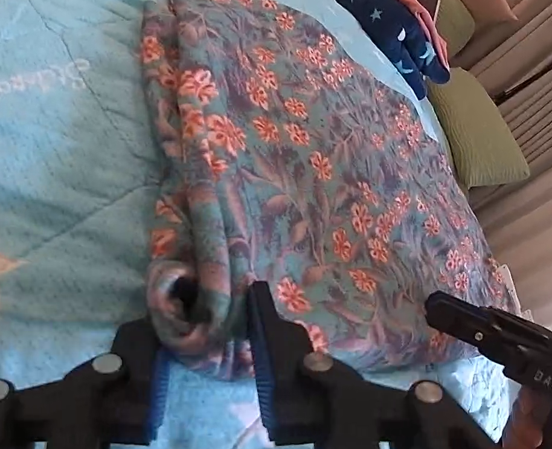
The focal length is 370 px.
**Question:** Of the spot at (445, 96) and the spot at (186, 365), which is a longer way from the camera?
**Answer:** spot at (445, 96)

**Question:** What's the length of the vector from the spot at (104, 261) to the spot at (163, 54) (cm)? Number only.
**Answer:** 11

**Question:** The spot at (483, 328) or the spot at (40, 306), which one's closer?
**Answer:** spot at (40, 306)

